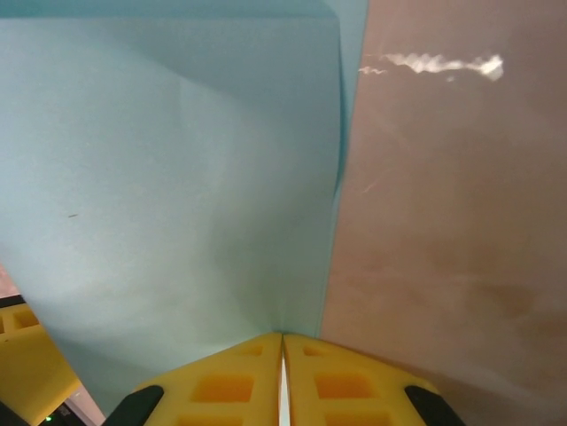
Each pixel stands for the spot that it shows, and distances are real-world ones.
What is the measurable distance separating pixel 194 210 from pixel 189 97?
1.04 inches

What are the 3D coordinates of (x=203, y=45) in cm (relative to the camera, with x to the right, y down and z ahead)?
(-1.5, -3.2, 6.5)

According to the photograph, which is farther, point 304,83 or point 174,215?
point 174,215

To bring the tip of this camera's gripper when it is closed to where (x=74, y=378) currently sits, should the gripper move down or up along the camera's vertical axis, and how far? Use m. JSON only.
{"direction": "down", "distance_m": 0.029}

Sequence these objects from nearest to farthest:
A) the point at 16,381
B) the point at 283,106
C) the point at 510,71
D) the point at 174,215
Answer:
the point at 510,71, the point at 283,106, the point at 174,215, the point at 16,381

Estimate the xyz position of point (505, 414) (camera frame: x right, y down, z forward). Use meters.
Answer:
(0.041, 0.036, 0.063)

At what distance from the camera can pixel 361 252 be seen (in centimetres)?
6.7

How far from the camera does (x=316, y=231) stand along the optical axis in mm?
72

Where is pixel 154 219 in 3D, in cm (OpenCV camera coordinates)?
(-3.3, 0.1, 9.0)

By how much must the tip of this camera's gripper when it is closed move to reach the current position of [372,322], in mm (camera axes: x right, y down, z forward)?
(18, -13, -20)

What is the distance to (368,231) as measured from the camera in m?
0.064

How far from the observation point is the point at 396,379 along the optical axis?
0.215 ft

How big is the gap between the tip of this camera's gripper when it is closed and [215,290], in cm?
2.5

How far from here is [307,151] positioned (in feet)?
0.212

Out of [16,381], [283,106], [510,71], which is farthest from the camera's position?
[16,381]

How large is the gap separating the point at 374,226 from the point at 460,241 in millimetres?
14

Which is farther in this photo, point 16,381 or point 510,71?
point 16,381

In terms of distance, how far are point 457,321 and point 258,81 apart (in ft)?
0.182

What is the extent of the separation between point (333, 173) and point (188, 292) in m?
0.057

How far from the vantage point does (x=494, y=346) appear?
0.193 ft

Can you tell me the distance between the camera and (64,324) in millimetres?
106

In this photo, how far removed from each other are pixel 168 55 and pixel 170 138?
17 millimetres

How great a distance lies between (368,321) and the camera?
0.073 m

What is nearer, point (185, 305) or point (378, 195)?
point (378, 195)

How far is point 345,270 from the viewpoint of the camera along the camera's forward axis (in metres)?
0.072

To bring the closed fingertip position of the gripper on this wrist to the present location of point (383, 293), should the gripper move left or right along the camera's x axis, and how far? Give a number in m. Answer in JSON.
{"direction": "right", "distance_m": 0.019}
